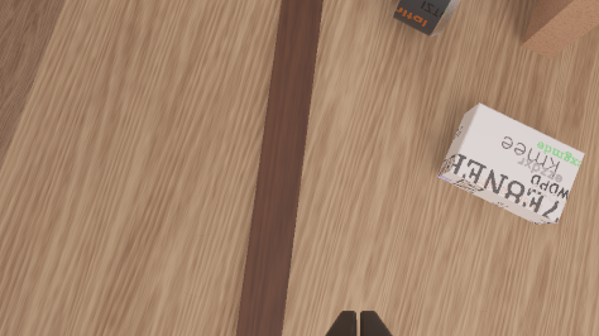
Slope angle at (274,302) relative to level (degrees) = 0
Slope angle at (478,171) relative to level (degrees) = 0
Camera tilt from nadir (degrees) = 7
